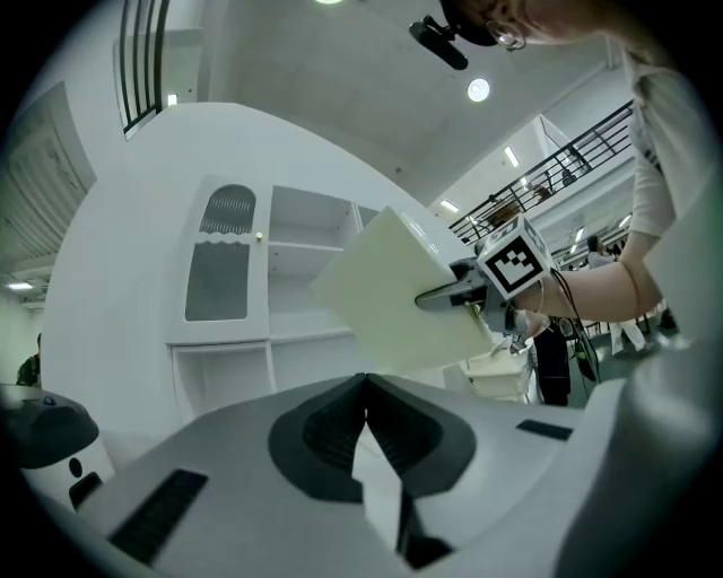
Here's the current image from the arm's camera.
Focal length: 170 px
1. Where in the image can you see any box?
(390,306)
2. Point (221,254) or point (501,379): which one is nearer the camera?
Point (221,254)
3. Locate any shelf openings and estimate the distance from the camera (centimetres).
(303,292), 76 cm
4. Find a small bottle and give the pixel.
I don't see a small bottle.
